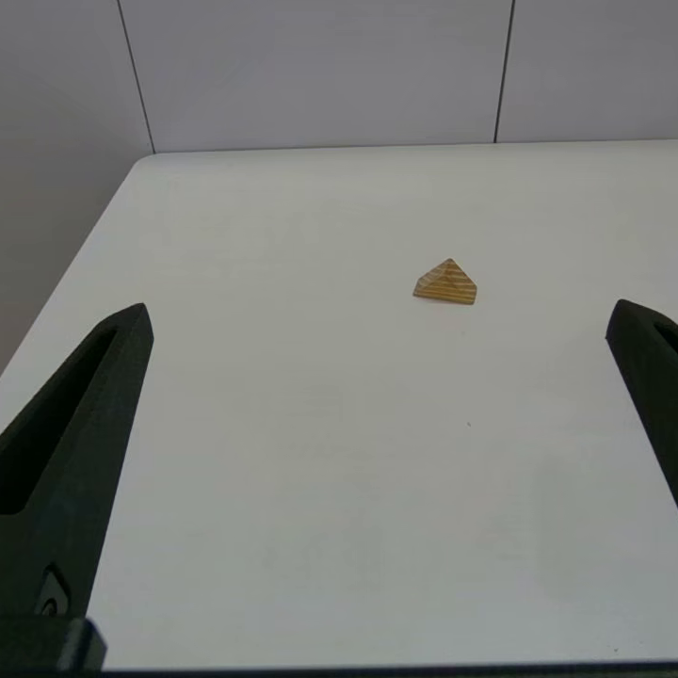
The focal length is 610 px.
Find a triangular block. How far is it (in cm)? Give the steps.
Position in the image: (445, 285)
Endpoints: (421, 276), (475, 284)
Size in pixels = sqrt((475 - 421)^2 + (284 - 276)^2) = 55 px
Physical size: about 4.2 cm
Distance = focal length * physical size / size in pixels = 610 * 4.2 / 55 = 46.6 cm
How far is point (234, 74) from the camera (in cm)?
65.0
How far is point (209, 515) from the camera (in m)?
0.337
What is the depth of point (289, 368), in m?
0.425
